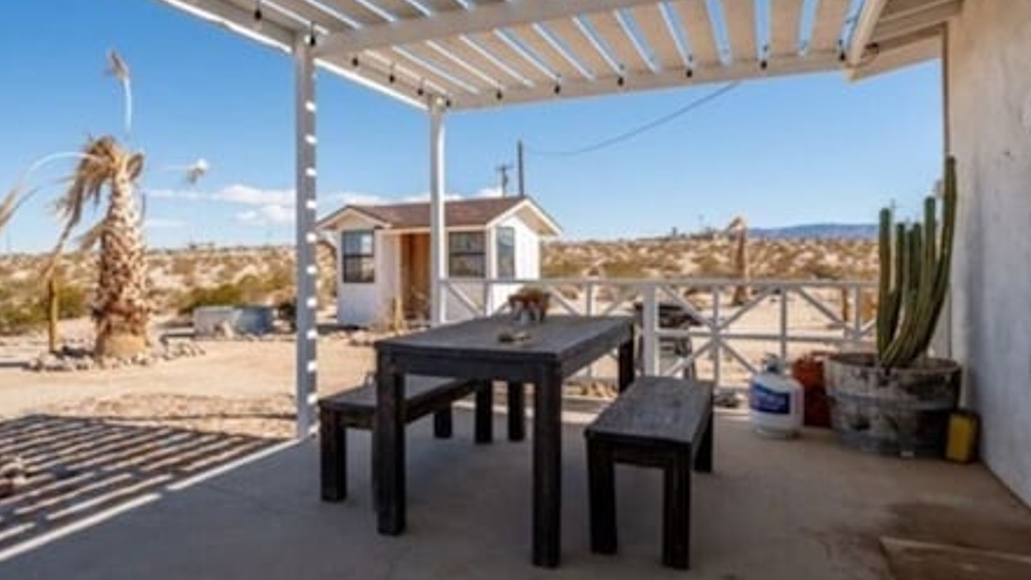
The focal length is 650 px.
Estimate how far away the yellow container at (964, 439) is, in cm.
380.7
